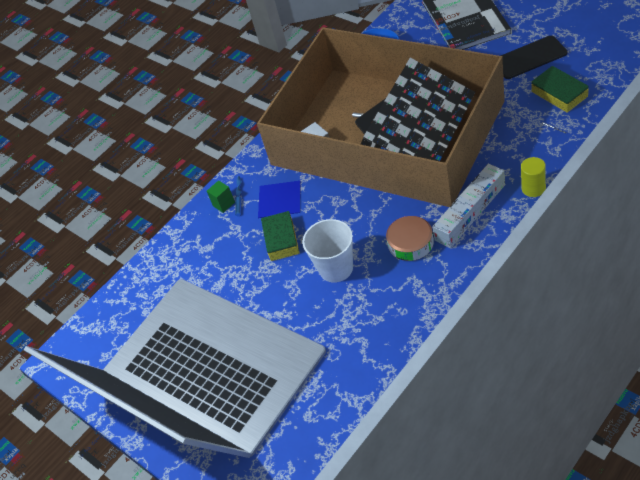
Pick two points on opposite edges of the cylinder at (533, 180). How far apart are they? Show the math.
Physical size ≈ 7.3 cm
Edge pixels: (533, 157), (533, 196)
Size in the image = 196 − 157 = 39 px
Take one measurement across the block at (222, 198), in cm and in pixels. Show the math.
Physical size ≈ 5.4 cm
Edge pixels: (212, 185), (229, 206)
Size in the image = √((229 − 212)² + (206 − 185)²) = 27 px
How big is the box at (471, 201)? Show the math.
Physical size ≈ 18.5 cm
Edge pixels: (438, 241), (500, 169)
Size in the image = √((500 − 438)² + (241 − 169)²) = 95 px
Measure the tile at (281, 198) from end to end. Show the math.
Physical size ≈ 8.1 cm
Edge pixels: (259, 201), (299, 196)
Size in the image = √((299 − 259)² + (201 − 196)²) = 40 px
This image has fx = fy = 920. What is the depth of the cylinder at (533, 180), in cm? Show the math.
Distance from the camera = focal length × physical size / size in the image = 920 × 7.3 / 39 = 172.2 cm
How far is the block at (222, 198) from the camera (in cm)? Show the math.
Distance from the camera = focal length × physical size / size in the image = 920 × 5.4 / 27 = 184.0 cm
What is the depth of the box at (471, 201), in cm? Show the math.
Distance from the camera = focal length × physical size / size in the image = 920 × 18.5 / 95 = 179.2 cm
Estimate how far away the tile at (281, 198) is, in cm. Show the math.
Distance from the camera = focal length × physical size / size in the image = 920 × 8.1 / 40 = 186.3 cm
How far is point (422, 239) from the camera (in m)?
1.676
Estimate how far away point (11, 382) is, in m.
2.713
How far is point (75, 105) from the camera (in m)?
3.459
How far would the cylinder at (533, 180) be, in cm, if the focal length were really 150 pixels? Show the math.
Distance from the camera = focal length × physical size / size in the image = 150 × 7.3 / 39 = 28.1 cm
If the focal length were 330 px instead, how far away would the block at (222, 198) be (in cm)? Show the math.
Distance from the camera = focal length × physical size / size in the image = 330 × 5.4 / 27 = 66.0 cm
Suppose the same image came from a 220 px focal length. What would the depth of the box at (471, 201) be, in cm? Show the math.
Distance from the camera = focal length × physical size / size in the image = 220 × 18.5 / 95 = 42.8 cm
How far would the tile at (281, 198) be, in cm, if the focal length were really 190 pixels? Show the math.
Distance from the camera = focal length × physical size / size in the image = 190 × 8.1 / 40 = 38.5 cm
